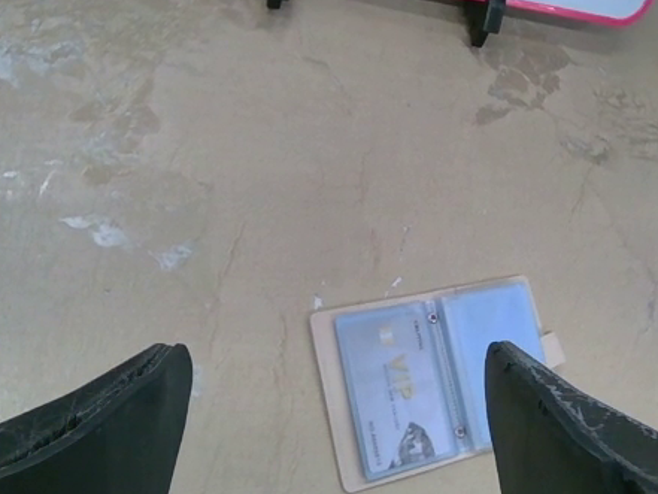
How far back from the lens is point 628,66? Maybe 519 mm.
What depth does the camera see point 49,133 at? About 364 mm.
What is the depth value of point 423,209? Estimated at 424 mm.
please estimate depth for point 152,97 The camera is 387 mm from point 152,97.
